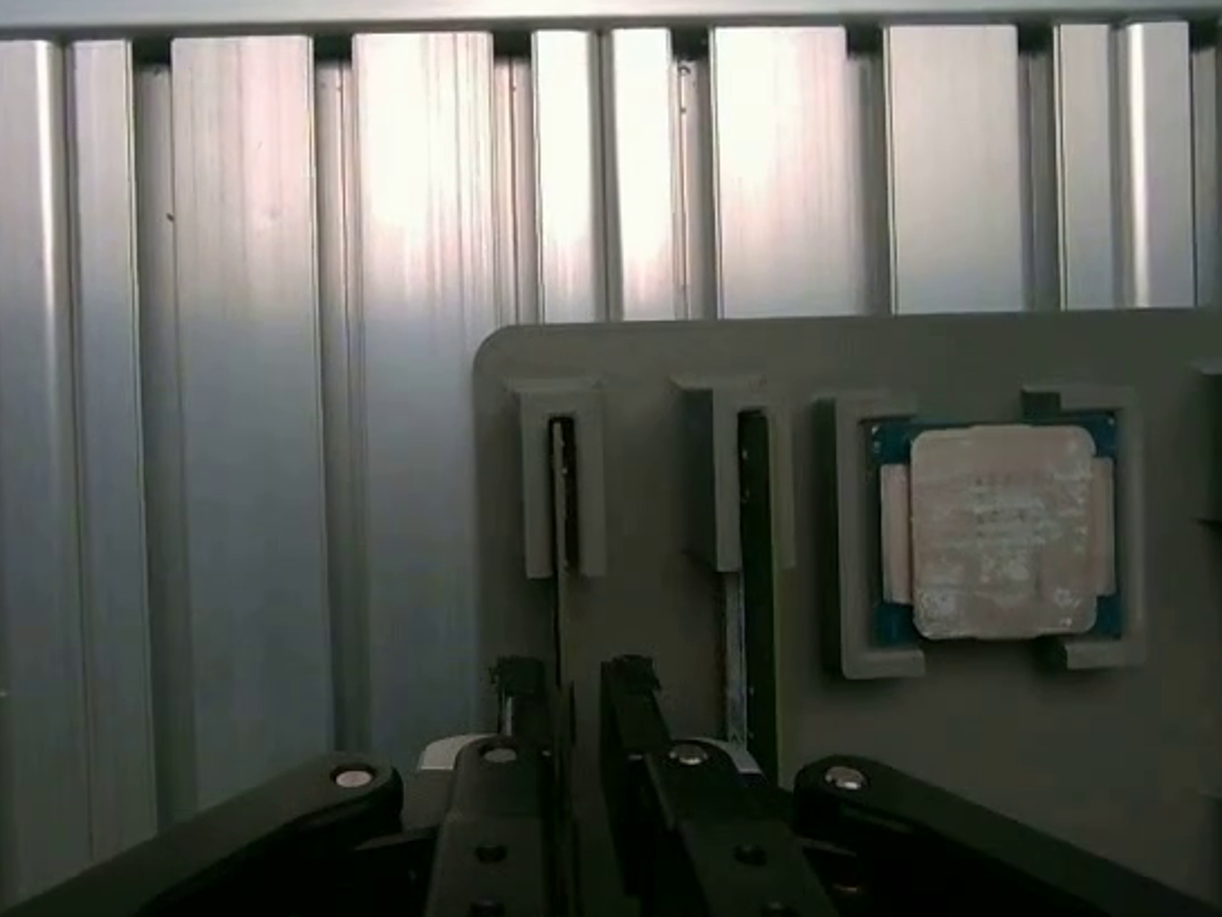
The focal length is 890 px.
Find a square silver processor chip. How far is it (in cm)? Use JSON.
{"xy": [1005, 498], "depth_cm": 17.6}
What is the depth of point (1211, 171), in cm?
20.1
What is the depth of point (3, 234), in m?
0.192
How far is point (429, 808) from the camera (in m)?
0.101
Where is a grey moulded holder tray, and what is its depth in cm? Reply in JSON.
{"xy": [678, 476], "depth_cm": 18.8}
